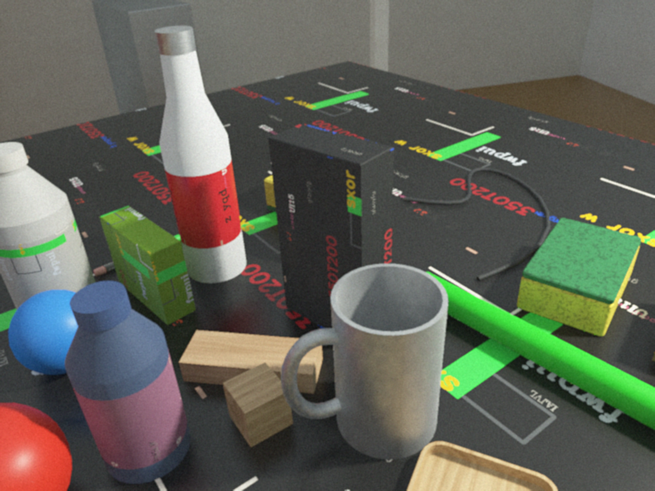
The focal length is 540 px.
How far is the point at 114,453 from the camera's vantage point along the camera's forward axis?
0.336 m

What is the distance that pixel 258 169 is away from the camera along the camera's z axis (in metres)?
0.762

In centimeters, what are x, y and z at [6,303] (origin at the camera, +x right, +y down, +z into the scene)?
(-30.9, 5.5, 52.3)

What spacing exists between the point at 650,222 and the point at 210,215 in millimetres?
473

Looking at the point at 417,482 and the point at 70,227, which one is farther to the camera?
the point at 70,227

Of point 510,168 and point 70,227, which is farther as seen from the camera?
point 510,168

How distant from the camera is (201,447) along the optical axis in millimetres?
373

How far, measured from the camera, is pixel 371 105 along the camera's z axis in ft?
3.222

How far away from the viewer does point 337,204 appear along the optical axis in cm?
39.1

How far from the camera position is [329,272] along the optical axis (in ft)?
1.418

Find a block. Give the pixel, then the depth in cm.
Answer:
(243, 355), 41.9 cm

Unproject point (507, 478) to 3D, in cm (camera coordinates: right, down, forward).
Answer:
(11.2, 14.5, 34.0)

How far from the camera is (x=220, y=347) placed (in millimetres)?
428

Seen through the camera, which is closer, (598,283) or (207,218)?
(598,283)

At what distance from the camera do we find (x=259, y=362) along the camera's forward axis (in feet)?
1.352

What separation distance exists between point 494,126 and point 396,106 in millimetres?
185

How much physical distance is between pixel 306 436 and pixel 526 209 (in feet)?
1.304

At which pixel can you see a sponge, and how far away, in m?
(579, 275), 0.454 m

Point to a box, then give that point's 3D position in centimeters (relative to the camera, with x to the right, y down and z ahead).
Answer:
(328, 212), at (0.1, -2.4, 40.2)

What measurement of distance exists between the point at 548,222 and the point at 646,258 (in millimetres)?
101
